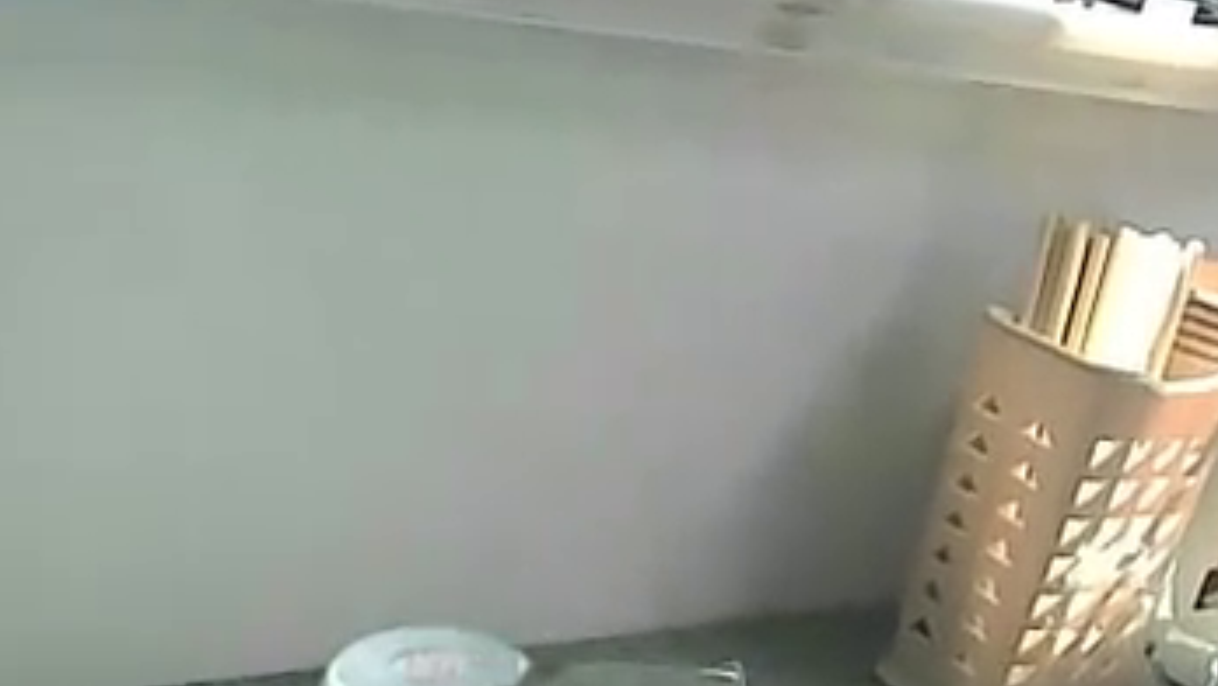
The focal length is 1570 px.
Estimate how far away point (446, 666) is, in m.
0.13
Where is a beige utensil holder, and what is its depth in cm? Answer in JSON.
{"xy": [1076, 467], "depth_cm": 57.0}
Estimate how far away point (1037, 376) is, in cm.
57.9
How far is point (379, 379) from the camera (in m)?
0.54
